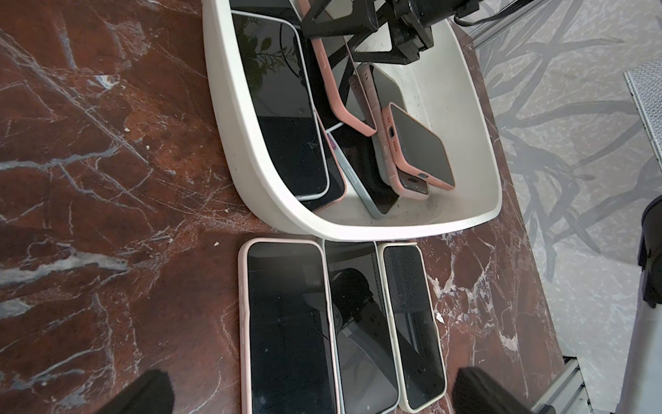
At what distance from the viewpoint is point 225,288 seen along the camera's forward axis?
205 millimetres

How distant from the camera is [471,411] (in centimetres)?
8.6

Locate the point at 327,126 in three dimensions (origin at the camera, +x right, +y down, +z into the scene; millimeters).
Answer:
(-4, -72, 289)

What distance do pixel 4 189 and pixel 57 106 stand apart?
54mm

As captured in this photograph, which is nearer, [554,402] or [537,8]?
[554,402]

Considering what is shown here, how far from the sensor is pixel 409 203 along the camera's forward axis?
1.268ft

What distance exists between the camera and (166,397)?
9.0 centimetres

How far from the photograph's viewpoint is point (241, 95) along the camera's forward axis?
0.16 meters

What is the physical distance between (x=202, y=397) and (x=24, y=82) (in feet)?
0.66

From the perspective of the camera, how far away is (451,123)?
43.2 centimetres

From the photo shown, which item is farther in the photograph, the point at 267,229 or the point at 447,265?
the point at 447,265

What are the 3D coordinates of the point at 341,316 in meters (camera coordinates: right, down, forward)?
(0.008, 0.088, 0.255)

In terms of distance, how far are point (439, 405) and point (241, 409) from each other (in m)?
0.23

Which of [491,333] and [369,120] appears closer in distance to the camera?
[369,120]

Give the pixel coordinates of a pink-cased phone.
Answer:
(336, 102)

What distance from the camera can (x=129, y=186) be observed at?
182 millimetres

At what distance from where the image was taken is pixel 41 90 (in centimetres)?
16.5

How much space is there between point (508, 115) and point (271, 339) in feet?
2.58
